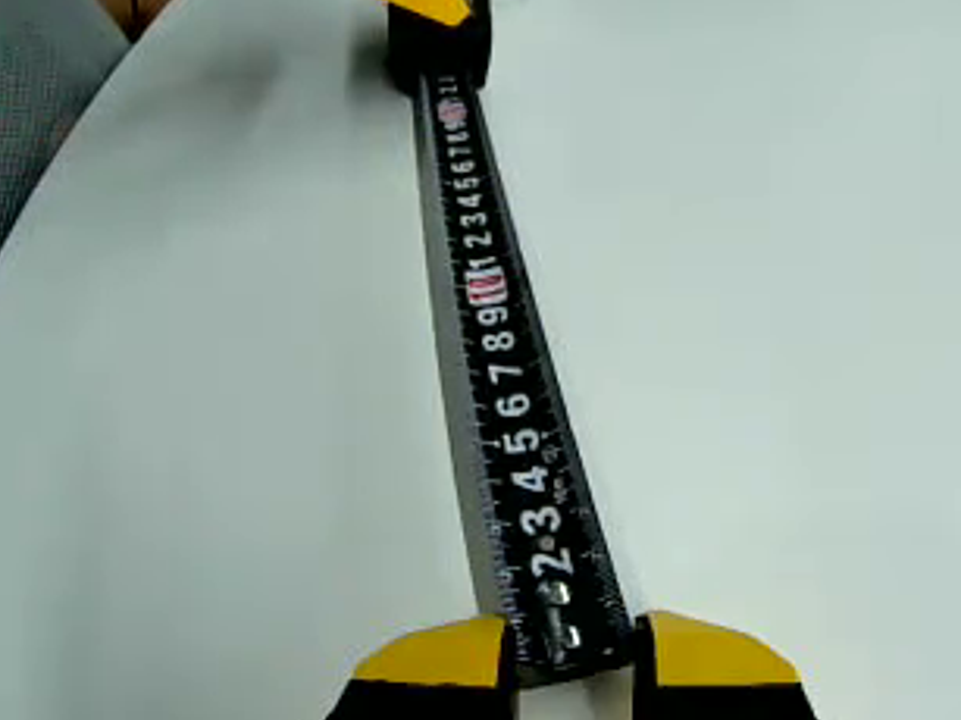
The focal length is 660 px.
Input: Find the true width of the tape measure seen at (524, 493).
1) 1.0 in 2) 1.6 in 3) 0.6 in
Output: 1
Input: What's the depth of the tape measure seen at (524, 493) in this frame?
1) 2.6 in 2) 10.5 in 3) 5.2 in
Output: 3
